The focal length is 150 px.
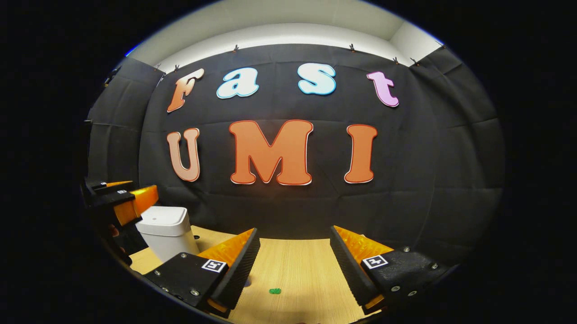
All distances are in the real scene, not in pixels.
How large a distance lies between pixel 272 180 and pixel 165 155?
2.255 feet

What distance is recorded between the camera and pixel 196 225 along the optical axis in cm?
69.7

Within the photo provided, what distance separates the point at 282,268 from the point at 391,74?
1.32 m

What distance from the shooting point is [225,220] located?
0.67m

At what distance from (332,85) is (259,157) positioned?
20.06 inches

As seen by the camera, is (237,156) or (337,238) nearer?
(337,238)

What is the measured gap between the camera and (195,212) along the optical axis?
678 mm

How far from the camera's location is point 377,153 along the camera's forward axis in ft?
1.90

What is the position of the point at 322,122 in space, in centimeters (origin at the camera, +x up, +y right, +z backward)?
(20.9, 14.3, -57.0)

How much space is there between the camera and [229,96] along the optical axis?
57.8cm

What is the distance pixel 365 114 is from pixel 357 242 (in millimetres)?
650

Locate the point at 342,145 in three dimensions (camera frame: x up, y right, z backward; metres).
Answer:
(0.100, 0.227, -0.578)

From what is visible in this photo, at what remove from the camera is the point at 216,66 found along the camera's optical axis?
1.871 ft

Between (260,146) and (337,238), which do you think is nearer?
(337,238)

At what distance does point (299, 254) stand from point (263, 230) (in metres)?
0.23

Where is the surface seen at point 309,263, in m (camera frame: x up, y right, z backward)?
(-0.488, 0.088, -0.495)

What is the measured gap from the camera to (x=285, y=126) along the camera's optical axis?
0.57m

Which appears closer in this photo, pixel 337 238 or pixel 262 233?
pixel 337 238

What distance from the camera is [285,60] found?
1.853ft

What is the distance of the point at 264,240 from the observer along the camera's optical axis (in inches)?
26.27

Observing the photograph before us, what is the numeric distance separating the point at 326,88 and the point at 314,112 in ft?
0.52
